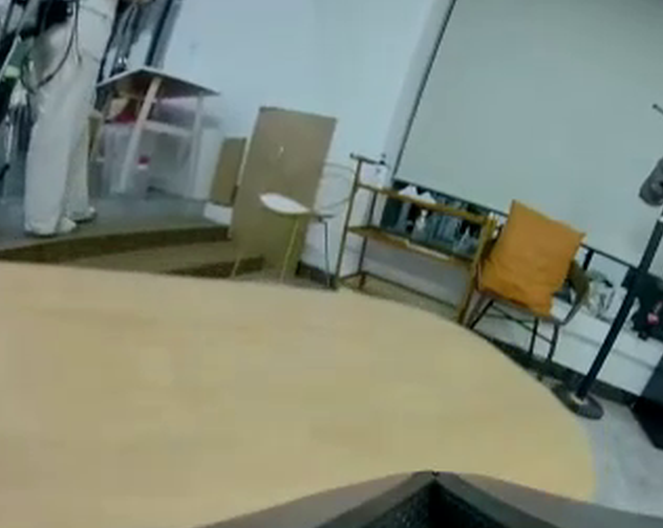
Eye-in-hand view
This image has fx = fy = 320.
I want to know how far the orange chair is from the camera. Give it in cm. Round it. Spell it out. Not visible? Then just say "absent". one hundred twenty-three centimetres
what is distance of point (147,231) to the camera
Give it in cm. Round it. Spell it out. one hundred seventy-one centimetres
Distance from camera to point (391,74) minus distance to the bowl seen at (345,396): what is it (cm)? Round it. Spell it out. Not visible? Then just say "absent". absent
